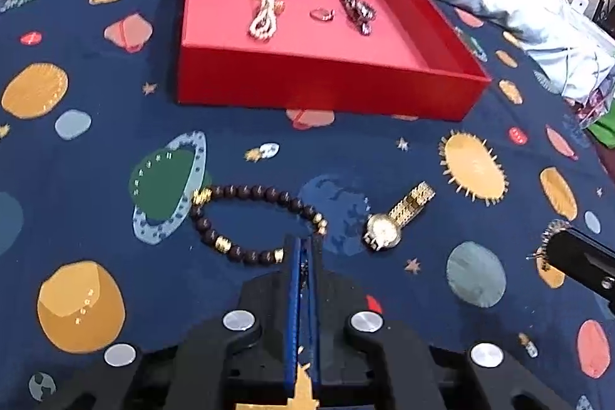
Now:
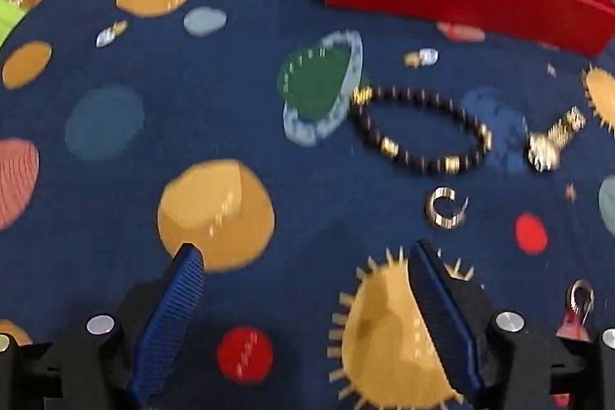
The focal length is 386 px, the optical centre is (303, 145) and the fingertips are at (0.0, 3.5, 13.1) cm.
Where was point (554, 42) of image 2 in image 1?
[412, 113]
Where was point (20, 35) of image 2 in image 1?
out of view
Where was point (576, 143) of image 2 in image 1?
[423, 216]
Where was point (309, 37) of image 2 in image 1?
[159, 140]
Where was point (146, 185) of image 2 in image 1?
[27, 281]
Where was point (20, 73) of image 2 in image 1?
out of view
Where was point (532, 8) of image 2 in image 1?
[385, 86]
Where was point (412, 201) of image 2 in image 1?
[244, 289]
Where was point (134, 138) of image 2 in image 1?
[17, 237]
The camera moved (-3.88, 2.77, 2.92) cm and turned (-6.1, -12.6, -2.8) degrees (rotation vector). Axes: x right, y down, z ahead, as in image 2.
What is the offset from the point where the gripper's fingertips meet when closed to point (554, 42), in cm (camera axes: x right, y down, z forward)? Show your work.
In image 1: (412, 113)
Lens distortion: too large to triangulate
Depth ≈ 24.1 cm
Right of the camera ≈ 19.1 cm
Down from the camera ≈ -7.8 cm
Offset = (right, down, depth) − fingertips = (19.1, -7.8, 24.1) − (0.0, 3.5, 13.1) = (19.1, -11.3, 11.0) cm
If I closed now, would that point be between the fingertips? no
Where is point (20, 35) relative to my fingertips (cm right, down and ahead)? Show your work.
In image 1: out of view, so can't triangulate
Depth ≈ 18.9 cm
Right of the camera ≈ -17.9 cm
Down from the camera ≈ -6.9 cm
Offset = (right, down, depth) − fingertips = (-17.9, -6.9, 18.9) − (0.0, 3.5, 13.1) = (-17.9, -10.4, 5.8) cm
If I closed now, would that point be between the fingertips? no
